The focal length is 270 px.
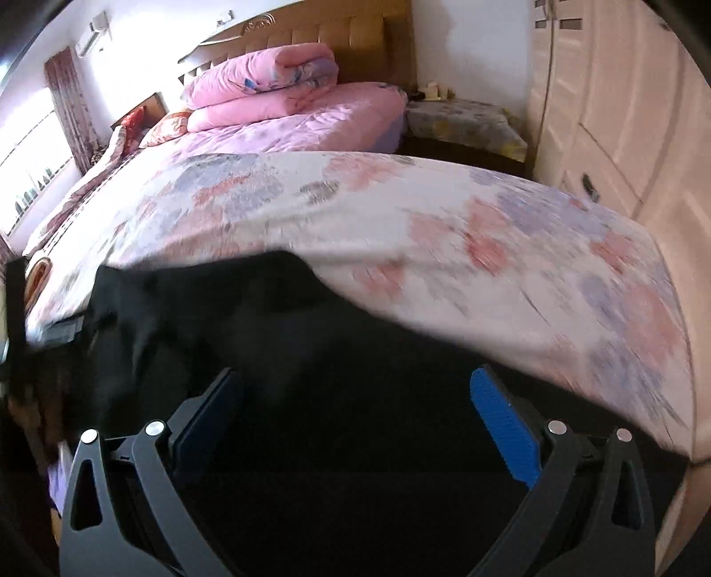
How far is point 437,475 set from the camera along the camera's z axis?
0.403 ft

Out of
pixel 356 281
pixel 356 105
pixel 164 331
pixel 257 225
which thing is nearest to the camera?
pixel 164 331

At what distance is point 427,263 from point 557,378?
14.7cm

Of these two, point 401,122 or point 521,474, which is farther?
point 401,122

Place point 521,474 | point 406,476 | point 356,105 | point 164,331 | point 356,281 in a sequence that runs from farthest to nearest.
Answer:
point 356,105, point 356,281, point 164,331, point 406,476, point 521,474

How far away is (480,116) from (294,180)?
111.6 centimetres

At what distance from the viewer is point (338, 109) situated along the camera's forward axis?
0.851 m

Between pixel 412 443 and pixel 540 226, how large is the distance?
0.258 meters

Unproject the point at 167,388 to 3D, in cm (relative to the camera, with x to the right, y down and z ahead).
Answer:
(-12.8, 6.3, 14.2)

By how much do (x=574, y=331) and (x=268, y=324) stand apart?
0.248 meters

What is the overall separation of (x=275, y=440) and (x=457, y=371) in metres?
0.119

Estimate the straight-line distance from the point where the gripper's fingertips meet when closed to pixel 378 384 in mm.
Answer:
34

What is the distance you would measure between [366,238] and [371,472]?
0.661ft

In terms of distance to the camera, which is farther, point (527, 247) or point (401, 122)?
point (401, 122)

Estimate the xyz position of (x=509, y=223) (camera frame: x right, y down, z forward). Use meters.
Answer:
(0.160, -0.075, 0.254)

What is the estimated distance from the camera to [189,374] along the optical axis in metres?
0.153

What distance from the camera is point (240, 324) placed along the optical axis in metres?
0.196

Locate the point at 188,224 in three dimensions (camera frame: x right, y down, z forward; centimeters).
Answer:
(-24.2, -9.9, 32.7)

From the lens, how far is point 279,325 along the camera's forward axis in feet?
0.621

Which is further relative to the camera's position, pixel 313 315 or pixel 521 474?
pixel 313 315

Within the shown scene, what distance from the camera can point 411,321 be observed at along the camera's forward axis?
0.666ft

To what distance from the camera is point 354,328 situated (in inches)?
6.98

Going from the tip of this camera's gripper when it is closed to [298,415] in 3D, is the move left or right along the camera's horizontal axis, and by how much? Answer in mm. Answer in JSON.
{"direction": "left", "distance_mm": 38}

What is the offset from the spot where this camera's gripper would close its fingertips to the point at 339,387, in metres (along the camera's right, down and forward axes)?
(-0.013, 0.020, 0.029)

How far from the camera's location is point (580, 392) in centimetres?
14.7

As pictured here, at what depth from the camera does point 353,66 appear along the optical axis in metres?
1.046

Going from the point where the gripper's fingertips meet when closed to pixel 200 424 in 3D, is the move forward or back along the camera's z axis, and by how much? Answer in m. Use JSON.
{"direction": "back", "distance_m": 0.058}
